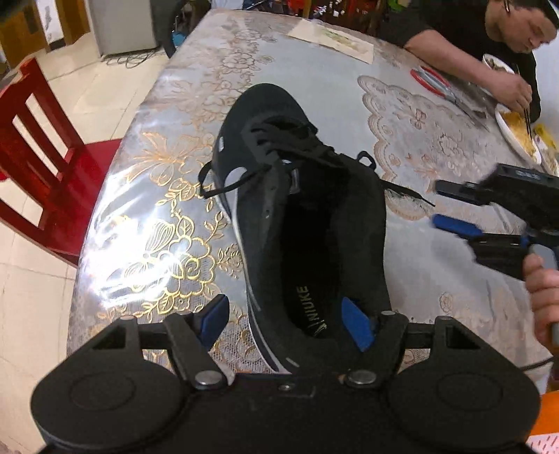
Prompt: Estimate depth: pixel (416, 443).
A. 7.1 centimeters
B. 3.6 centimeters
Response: B

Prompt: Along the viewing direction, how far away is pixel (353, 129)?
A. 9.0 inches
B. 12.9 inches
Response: B

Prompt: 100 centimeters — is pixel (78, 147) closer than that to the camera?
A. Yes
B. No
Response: A

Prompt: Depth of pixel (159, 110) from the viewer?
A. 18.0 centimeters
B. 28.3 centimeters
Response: B

